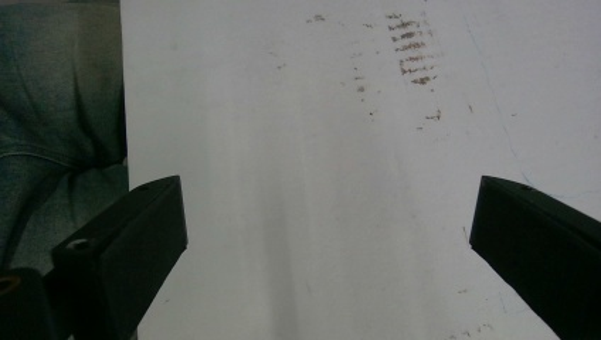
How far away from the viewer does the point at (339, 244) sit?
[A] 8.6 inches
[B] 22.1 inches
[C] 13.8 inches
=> A
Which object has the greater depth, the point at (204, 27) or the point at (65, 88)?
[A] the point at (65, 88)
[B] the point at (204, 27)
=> A
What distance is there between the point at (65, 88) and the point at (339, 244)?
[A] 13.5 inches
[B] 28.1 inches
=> A
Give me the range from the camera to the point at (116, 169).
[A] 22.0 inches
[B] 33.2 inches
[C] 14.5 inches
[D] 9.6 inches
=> C
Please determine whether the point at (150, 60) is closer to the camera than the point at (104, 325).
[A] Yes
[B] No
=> B
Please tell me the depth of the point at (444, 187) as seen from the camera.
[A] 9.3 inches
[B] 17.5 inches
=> A
